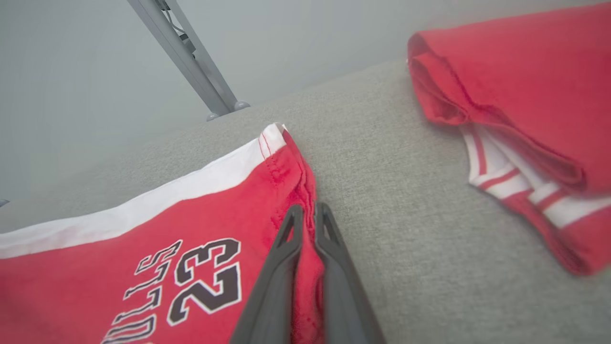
Q1. Compute the depth of point x=348, y=44 in camera coordinates. Tell me briefly.
A1. The camera sees point x=348, y=44 at a depth of 0.470 meters.

Q2. Of point x=405, y=258 and point x=130, y=52, which has the smaller depth? Tell me briefly.
A2. In the depth comparison of point x=405, y=258 and point x=130, y=52, the closer one is point x=405, y=258.

Q3. What depth does the camera see point x=459, y=104 at? Tell me briefly.
A3. From where the picture was taken, point x=459, y=104 is about 0.134 meters away.

Q4. Point x=431, y=217 is how far from the camera? Tell me briefly.
A4. The distance between the lens and point x=431, y=217 is 0.115 meters.

Q5. Looking at this photo, what's the depth of point x=457, y=121? Tell me briefly.
A5. The z-distance from the camera to point x=457, y=121 is 0.134 meters.

Q6. How far away does point x=125, y=103 sit from the point where this was shot? Tell me briefly.
A6. From the viewpoint of this photo, point x=125, y=103 is 0.553 meters away.

Q7. For the log: distance between point x=431, y=217 and point x=130, y=52? Tell me briefly.
A7. The real-world distance between point x=431, y=217 and point x=130, y=52 is approximately 0.608 meters.

